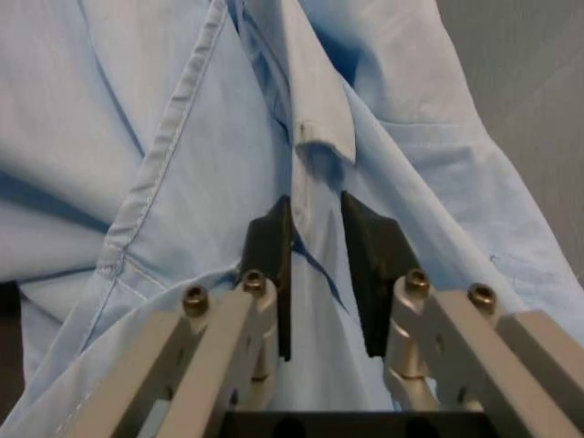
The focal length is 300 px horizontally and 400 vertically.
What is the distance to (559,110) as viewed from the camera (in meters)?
0.386

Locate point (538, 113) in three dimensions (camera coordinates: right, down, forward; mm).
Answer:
(341, -110, 401)

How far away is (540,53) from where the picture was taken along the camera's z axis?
39.0 cm

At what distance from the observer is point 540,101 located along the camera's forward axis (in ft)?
1.313

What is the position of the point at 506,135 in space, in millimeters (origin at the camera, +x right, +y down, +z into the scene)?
(316, -93, 427)

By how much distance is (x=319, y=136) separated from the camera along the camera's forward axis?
0.143 meters

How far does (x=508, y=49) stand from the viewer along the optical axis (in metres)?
0.401

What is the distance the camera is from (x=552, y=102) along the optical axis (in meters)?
0.391

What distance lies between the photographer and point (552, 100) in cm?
39.1

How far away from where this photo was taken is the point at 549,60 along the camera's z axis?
0.388 metres

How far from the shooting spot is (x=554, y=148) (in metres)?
0.386
